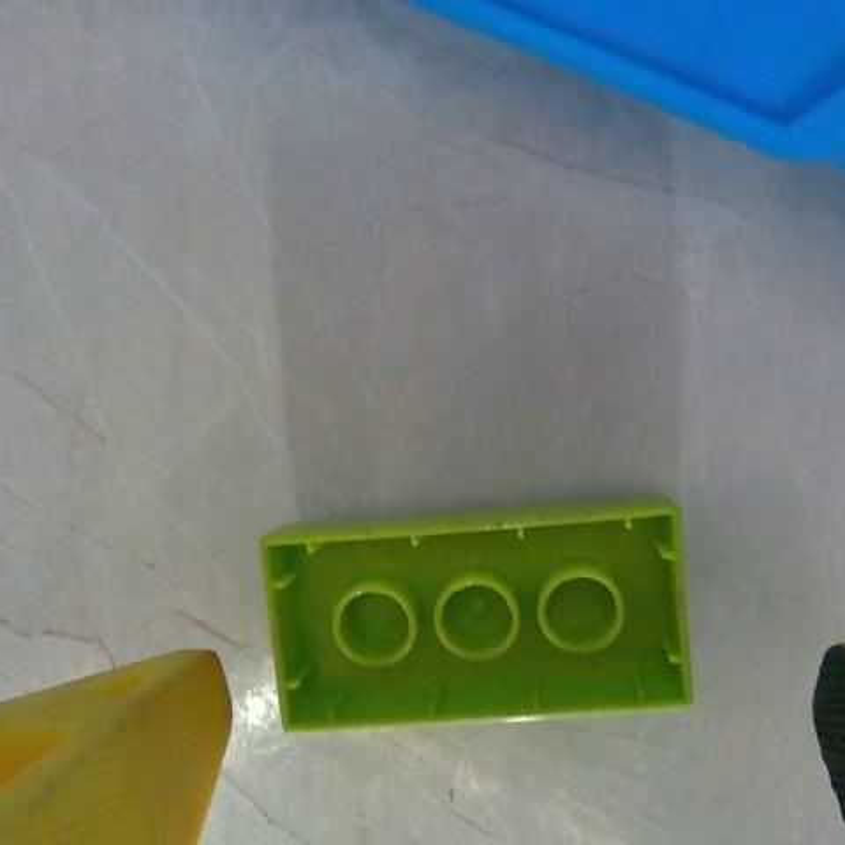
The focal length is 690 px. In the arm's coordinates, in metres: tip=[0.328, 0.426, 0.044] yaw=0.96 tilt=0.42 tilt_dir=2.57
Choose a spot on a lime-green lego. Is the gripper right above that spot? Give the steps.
Lime-green lego: pixel (523, 615)
Going straight down, the gripper lands at: (525, 646)
Offset right in the image ≈ -0.001 m
Offset up in the image ≈ 0.004 m
Image right, in the arm's axes = (cos(yaw), sin(yaw)) = (cos(0.96), sin(0.96)) = (0.574, 0.819)
Image up, in the arm's axes = (-sin(yaw), cos(yaw)) = (-0.819, 0.574)
Move = offset right * image right + offset up * image up = -0.001 * (0.574, 0.819) + 0.004 * (-0.819, 0.574) = (-0.004, 0.001) m
Goal = tip + move = (0.328, 0.426) + (-0.004, 0.001) = (0.324, 0.427) m
Length of the move = sqrt((-0.004)^2 + 0.001^2) = 0.004 m
Lined up (within 0.02 m)? 0.004 < 0.02, so yes
